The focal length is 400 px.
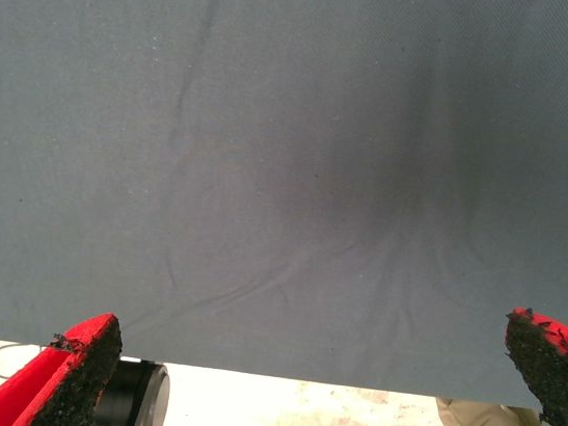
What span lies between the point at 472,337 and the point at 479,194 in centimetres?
12.3

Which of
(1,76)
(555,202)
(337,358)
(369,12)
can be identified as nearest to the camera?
(369,12)

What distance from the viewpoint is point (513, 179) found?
0.23 metres

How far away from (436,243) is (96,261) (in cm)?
23.2

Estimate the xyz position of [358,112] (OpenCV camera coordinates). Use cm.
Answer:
(4.1, -5.5, 22.0)

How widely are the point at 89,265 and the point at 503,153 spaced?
276 millimetres

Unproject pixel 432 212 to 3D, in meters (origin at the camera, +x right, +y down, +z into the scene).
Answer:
(0.092, 0.000, 0.248)

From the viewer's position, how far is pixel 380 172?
237 millimetres

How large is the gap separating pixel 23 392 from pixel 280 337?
25.3cm

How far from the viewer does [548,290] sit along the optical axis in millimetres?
274

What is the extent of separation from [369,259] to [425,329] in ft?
0.27

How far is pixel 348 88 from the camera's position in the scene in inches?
8.42

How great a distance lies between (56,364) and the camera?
75 mm

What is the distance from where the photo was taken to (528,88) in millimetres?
209

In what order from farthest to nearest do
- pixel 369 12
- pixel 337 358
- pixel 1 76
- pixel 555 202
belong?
pixel 337 358 > pixel 555 202 > pixel 1 76 > pixel 369 12

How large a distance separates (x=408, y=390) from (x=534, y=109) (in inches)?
9.39

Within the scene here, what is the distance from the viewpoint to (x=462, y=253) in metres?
0.26

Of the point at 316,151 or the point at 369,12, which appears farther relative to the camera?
the point at 316,151

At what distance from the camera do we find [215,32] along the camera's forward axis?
0.20m

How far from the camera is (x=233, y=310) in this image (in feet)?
0.97

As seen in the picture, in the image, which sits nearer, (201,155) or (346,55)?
(346,55)

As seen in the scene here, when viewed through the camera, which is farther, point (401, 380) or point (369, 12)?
point (401, 380)

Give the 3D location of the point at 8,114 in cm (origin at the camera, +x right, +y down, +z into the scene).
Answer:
(-15.9, -5.7, 22.7)
